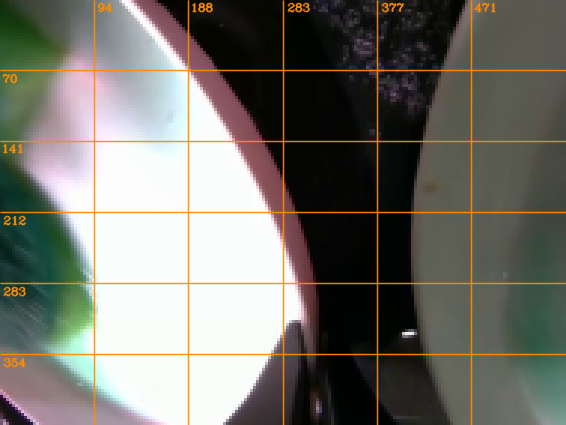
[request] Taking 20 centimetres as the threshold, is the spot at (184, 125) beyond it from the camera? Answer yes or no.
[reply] No.
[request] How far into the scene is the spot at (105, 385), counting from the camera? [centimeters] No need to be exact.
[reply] Depth: 16 centimetres.
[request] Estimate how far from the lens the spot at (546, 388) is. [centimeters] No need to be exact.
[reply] Around 8 centimetres.
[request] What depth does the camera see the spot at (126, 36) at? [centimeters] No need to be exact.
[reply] Roughly 9 centimetres.
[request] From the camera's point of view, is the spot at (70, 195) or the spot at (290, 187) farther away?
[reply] The spot at (70, 195), I'd say.
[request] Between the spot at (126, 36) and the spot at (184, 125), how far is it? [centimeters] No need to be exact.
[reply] 2 centimetres or so.
